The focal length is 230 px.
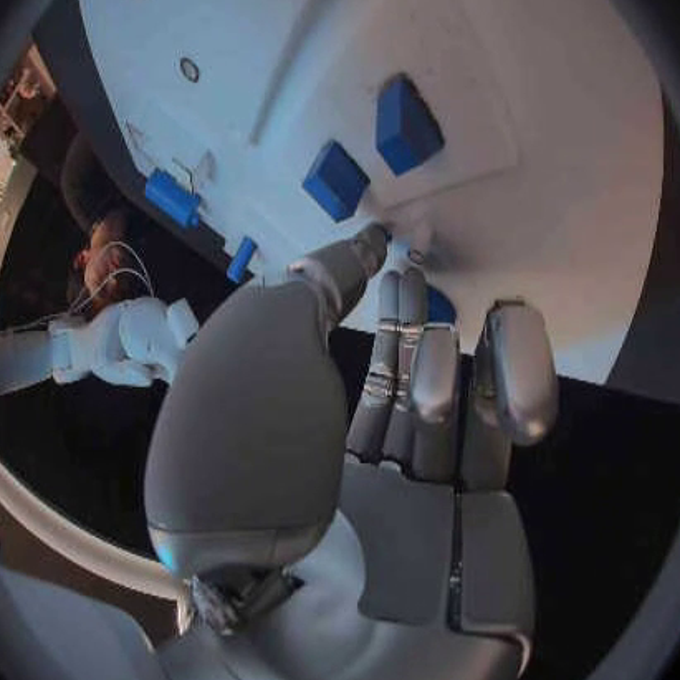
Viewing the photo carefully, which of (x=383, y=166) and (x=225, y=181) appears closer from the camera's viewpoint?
(x=383, y=166)

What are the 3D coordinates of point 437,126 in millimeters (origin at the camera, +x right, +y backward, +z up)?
(29, -50, 49)

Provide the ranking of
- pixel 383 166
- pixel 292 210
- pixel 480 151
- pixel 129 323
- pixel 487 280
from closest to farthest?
pixel 480 151 < pixel 383 166 < pixel 487 280 < pixel 292 210 < pixel 129 323

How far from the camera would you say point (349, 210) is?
0.079m

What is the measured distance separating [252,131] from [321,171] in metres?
0.050

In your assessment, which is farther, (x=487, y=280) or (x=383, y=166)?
(x=487, y=280)

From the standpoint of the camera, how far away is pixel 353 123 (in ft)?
0.206

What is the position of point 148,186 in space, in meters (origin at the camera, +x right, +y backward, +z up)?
(-0.193, -0.156, 0.123)

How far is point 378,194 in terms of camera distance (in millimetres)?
85

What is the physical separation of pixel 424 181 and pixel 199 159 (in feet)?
0.455

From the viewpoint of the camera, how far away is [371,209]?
3.74 inches

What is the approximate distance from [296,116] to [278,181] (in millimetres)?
46

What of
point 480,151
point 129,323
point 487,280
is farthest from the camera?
point 129,323

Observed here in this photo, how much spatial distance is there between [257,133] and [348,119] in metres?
0.052

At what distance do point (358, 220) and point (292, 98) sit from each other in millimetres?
58

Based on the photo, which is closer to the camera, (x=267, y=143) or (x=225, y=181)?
(x=267, y=143)

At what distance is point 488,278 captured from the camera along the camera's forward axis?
3.91 inches

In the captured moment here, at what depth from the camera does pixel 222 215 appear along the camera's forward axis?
202 millimetres

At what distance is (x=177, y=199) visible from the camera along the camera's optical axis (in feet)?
0.564

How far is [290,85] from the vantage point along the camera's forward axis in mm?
59

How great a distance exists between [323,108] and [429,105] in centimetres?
3.7

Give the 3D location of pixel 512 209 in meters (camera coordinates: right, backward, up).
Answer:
(0.063, -0.063, 0.037)

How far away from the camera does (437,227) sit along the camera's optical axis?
0.091 m
